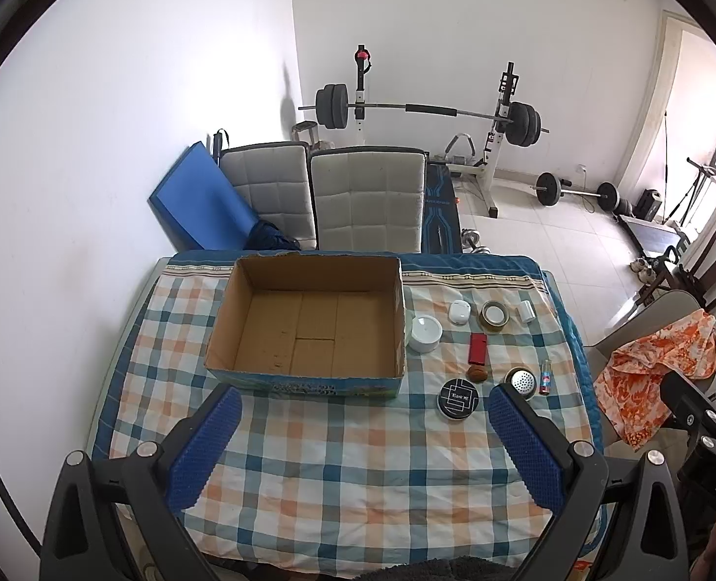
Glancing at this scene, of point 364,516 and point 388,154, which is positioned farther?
point 388,154

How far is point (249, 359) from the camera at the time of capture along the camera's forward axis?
1.845ft

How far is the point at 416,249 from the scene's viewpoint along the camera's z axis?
114.3cm

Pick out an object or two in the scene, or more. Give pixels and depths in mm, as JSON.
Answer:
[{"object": "black round tin", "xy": [458, 398], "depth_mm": 487}, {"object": "white bowl", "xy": [424, 333], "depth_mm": 562}]

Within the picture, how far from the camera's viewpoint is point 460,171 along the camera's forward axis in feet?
7.154

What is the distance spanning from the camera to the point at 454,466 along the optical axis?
1.391 ft

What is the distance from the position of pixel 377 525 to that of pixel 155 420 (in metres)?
0.474

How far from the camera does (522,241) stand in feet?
5.907

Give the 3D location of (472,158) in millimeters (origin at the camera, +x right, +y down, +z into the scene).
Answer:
(905, -1060, 2112)

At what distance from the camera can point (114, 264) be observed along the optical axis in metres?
0.608

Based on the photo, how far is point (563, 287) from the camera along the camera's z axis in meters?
1.550

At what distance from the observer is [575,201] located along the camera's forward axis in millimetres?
2161

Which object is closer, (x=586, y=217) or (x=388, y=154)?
(x=388, y=154)

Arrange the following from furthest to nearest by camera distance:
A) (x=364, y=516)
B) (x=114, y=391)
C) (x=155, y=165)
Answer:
(x=155, y=165) → (x=114, y=391) → (x=364, y=516)

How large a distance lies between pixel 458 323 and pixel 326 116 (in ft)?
5.251

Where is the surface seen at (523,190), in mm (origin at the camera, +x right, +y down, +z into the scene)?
(1409, -862, 2200)

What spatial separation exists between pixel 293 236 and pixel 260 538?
1.083m

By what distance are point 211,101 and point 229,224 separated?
52.4 cm
